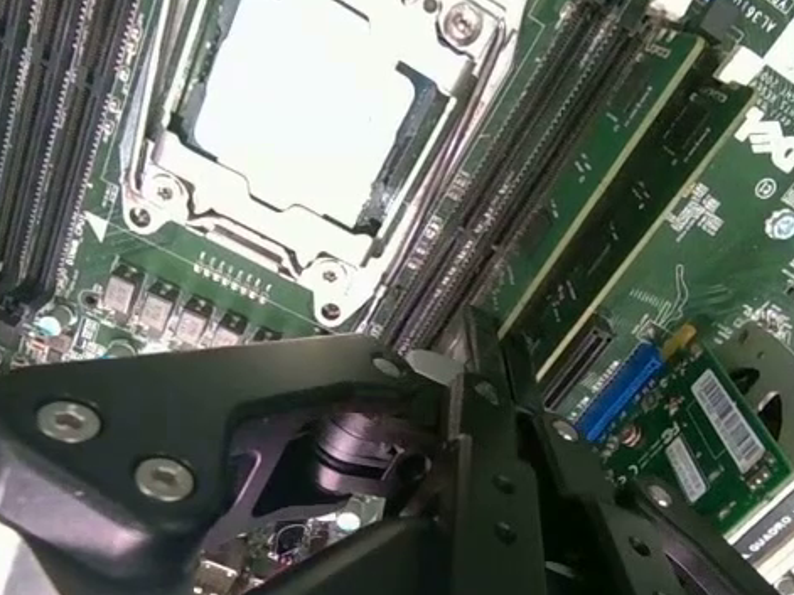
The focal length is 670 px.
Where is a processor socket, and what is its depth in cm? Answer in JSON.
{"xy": [326, 103], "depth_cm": 15.5}
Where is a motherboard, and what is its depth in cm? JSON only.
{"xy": [678, 179], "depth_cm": 14.3}
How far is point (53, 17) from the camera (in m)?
0.151
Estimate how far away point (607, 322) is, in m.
0.189
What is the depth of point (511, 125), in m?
0.162
